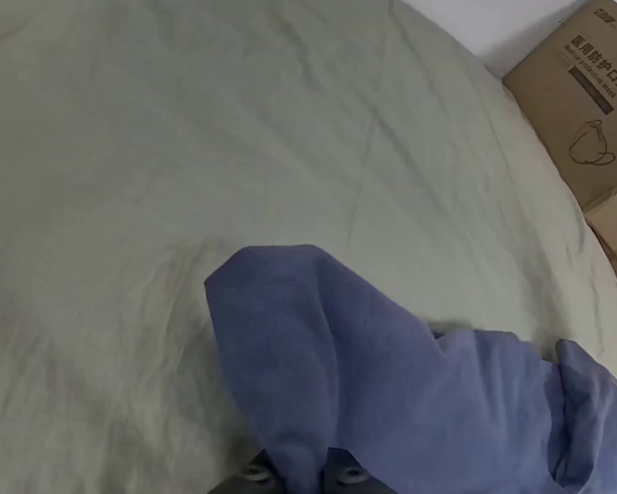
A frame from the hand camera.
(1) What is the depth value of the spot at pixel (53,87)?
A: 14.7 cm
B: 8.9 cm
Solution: A: 14.7 cm
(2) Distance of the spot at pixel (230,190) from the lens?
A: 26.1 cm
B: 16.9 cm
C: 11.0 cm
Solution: B: 16.9 cm
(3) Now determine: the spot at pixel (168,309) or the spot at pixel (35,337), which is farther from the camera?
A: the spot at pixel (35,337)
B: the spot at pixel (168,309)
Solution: B: the spot at pixel (168,309)
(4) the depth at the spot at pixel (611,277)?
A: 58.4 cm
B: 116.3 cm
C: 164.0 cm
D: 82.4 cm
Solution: A: 58.4 cm
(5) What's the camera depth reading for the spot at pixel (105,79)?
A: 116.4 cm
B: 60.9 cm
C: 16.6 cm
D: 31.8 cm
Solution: C: 16.6 cm
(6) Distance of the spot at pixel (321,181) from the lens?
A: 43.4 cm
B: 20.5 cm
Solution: B: 20.5 cm
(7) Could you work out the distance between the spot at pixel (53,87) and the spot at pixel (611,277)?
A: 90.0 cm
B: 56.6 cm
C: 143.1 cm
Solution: A: 90.0 cm
